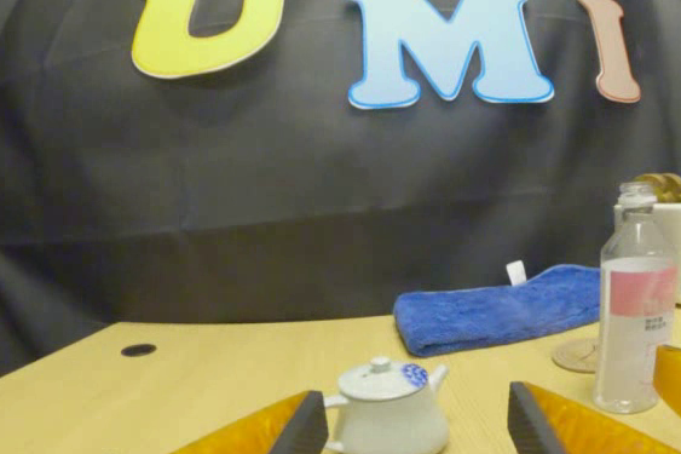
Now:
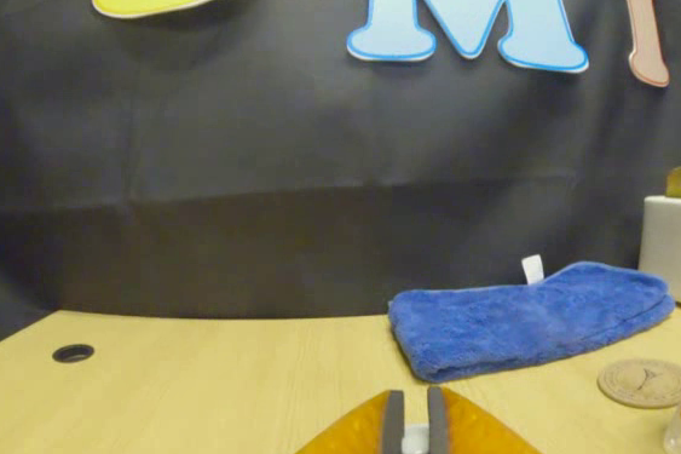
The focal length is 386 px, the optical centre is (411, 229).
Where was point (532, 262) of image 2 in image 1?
[515, 266]
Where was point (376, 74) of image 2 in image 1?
[373, 119]
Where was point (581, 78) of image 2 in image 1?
[549, 105]
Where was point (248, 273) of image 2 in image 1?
[282, 283]
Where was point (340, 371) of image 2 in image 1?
[353, 355]
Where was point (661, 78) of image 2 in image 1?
[630, 94]
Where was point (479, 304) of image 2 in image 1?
[465, 300]
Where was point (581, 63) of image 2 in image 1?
[547, 93]
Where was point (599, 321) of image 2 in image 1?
[563, 310]
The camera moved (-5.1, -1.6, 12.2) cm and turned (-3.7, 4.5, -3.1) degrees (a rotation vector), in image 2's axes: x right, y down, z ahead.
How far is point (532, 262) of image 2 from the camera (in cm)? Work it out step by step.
In image 1: (515, 266)
Lens distortion: small
With the camera's turn undone = (515, 266) rotated by (3.7, -4.5, 3.1) degrees = (481, 245)
Shift in x = 481 − 532 = -51 px
Pixels from centre = 481 − 411 = 70 px
Depth = (focal length × move right − pixels from centre × move ahead) ÷ shift = (386 × (-5.1) − 70 × 12.2) ÷ (-51) = (-1968.6 − 854) ÷ (-51) = -2822.6 ÷ (-51) = 55.3 cm
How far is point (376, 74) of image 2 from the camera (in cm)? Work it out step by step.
In image 1: (373, 119)
Lens distortion: too large to triangulate
Depth by eye ≈ 48.3 cm
